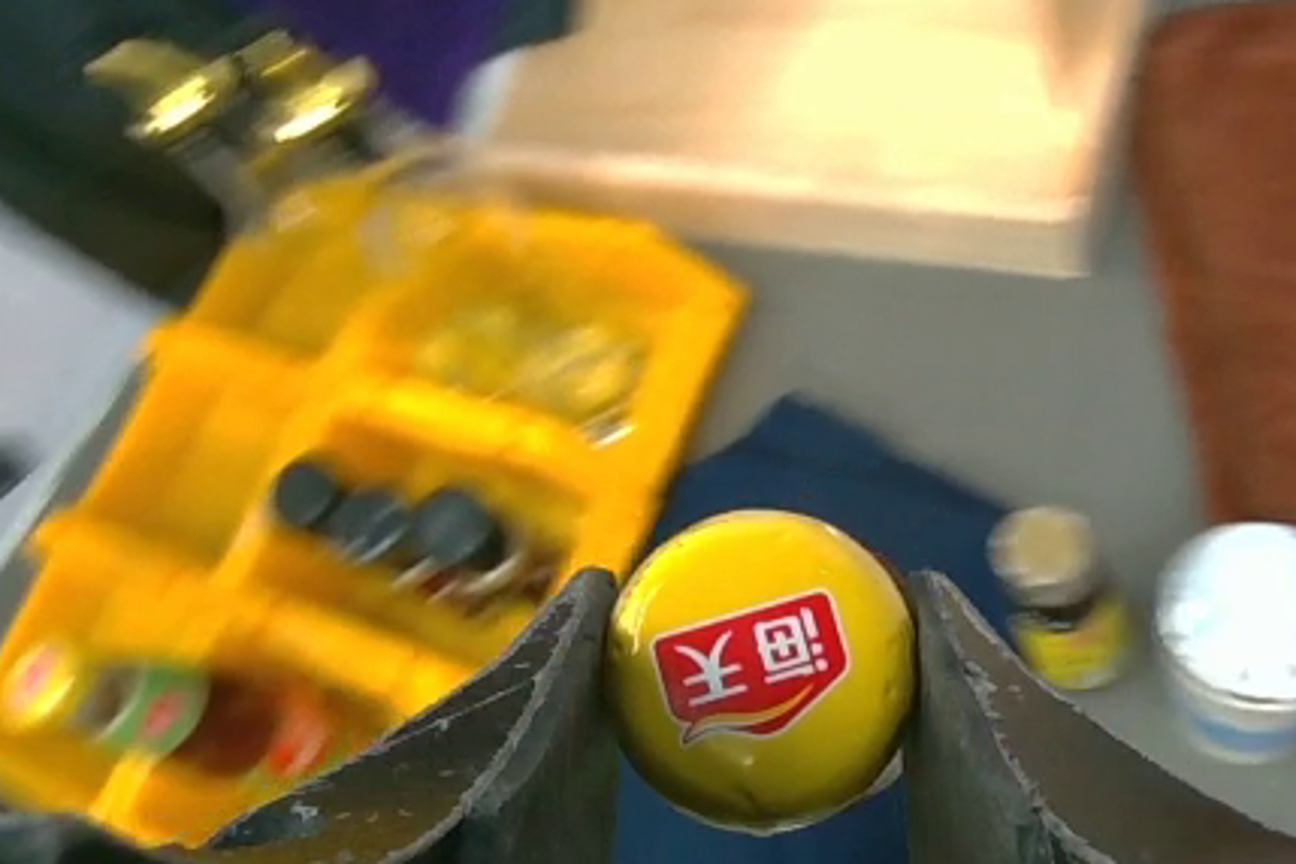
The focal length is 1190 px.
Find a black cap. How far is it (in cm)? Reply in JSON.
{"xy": [454, 530], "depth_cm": 52.1}
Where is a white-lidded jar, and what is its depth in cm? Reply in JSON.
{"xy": [1261, 605], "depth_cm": 37.2}
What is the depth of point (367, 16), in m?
0.671
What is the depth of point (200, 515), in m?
0.706
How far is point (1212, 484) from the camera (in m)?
0.529
